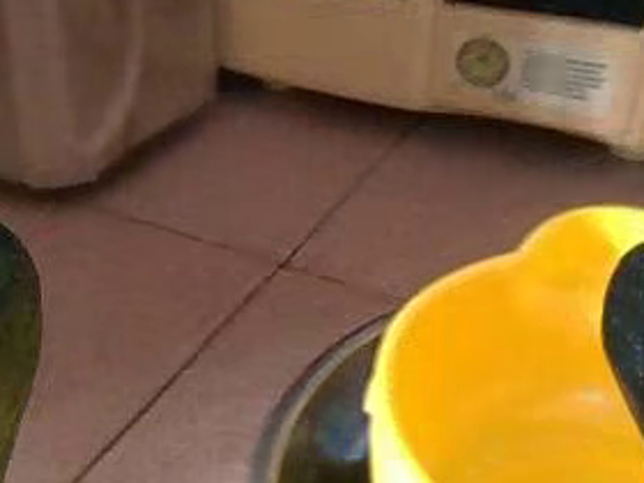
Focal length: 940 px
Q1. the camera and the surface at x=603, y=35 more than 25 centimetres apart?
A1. Yes.

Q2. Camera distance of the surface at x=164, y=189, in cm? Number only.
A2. 34.3

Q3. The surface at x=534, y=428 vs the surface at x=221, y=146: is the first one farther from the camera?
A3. No.

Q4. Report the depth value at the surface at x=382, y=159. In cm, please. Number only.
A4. 36.8

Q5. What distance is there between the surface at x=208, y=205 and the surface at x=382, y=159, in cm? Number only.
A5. 7.5

